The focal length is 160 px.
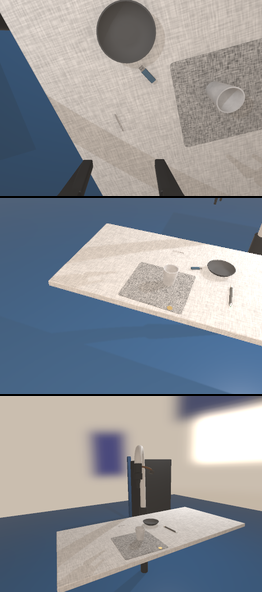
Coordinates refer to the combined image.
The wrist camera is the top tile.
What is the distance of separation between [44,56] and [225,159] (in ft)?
2.034

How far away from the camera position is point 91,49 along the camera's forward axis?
396mm

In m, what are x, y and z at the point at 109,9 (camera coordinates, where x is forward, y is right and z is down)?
(0.344, -0.045, -0.187)

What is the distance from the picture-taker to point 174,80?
1.403 feet

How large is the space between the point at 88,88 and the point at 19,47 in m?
1.028

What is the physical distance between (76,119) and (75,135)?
0.172ft

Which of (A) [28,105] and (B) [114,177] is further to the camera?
(A) [28,105]

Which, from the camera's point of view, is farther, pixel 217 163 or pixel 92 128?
pixel 217 163

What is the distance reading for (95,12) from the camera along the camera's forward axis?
36.6 centimetres

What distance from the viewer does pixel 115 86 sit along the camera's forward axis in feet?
1.418

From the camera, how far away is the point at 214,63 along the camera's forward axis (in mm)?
414

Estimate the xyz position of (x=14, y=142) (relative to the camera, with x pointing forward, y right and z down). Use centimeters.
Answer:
(143.7, -101.0, 38.7)

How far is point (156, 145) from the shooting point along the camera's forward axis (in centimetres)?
50.8

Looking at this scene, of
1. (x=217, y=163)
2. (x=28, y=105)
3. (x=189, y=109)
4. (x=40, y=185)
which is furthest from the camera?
(x=40, y=185)

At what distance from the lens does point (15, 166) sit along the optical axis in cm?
153.7

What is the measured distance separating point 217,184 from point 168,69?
46.2 cm

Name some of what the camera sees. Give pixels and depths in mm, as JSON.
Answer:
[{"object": "cup", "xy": [226, 98], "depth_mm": 415}, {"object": "plug", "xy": [147, 74], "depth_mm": 413}, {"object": "bowl", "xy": [126, 31], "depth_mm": 378}]

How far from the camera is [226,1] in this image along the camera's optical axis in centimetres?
36.3
